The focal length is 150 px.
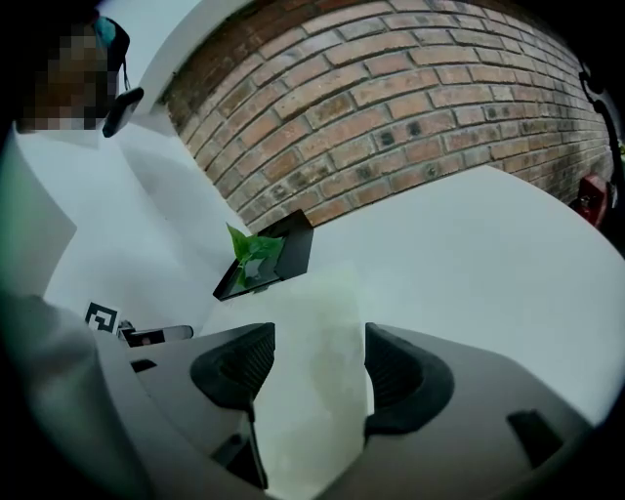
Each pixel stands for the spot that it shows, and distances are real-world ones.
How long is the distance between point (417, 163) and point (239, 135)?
0.51 m

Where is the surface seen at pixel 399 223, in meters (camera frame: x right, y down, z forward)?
(0.201, -0.059, 0.312)

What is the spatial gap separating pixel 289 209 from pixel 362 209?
0.23 metres

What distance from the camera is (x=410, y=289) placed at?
0.21 meters

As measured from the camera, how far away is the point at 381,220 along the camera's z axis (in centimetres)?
35.1

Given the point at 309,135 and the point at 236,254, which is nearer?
the point at 236,254

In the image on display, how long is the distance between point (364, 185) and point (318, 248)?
22.4 centimetres

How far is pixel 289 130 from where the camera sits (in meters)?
0.33

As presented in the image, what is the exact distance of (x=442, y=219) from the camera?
0.824 ft

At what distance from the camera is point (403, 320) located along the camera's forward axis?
183 millimetres

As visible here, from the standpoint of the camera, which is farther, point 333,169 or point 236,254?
point 333,169

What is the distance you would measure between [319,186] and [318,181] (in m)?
0.01

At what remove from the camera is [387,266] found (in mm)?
260

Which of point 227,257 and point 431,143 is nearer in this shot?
point 431,143

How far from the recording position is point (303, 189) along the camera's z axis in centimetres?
42.2

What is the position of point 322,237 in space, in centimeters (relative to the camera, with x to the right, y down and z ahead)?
(2.7, -3.2, 42.8)

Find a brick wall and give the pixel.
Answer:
(391, 107)

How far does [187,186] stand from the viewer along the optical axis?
359 millimetres
